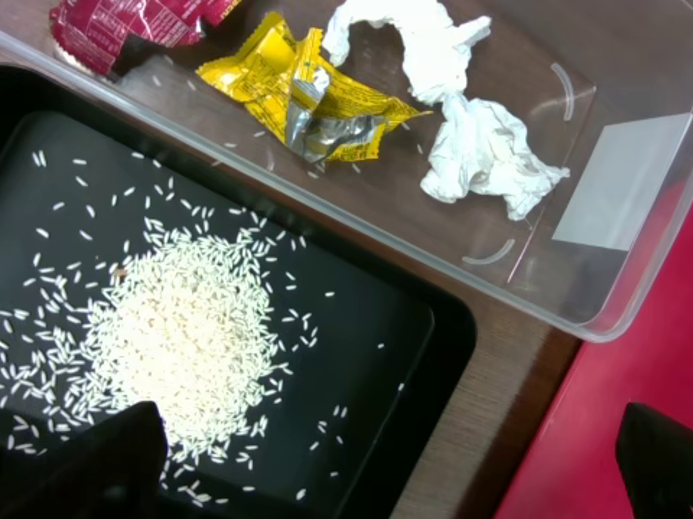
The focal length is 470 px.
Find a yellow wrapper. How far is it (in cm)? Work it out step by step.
Location: (328, 114)
Edge pixels: (246, 41), (378, 151)
Size in the image = sqrt((378 - 246)**2 + (151 - 41)**2) = 172 px
True size ~ 9.0 cm
Distance from the camera = focal length * true size / size in the image = 470 * 9.0 / 172 = 24.6 cm
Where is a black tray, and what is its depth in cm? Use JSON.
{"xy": [7, 114], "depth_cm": 22.0}
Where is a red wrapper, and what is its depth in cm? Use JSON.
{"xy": [94, 23], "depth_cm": 21.4}
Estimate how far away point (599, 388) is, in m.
0.34
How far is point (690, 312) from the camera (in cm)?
35.9
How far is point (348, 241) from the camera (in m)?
0.27
